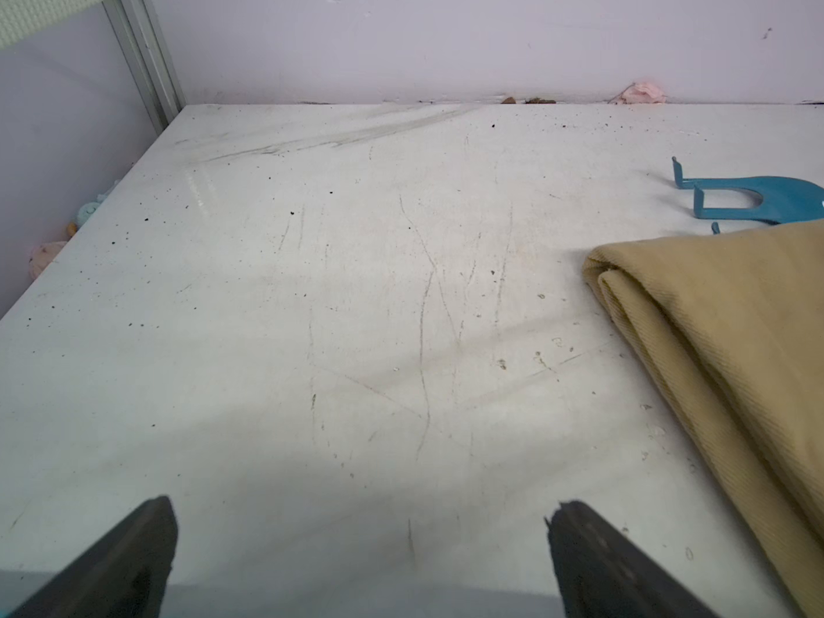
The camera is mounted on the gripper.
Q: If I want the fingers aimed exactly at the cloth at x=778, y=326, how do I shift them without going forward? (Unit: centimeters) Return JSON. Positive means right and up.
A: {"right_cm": 18.1, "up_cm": 0.0}
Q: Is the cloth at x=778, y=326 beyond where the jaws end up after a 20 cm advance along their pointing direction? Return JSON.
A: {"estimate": false}
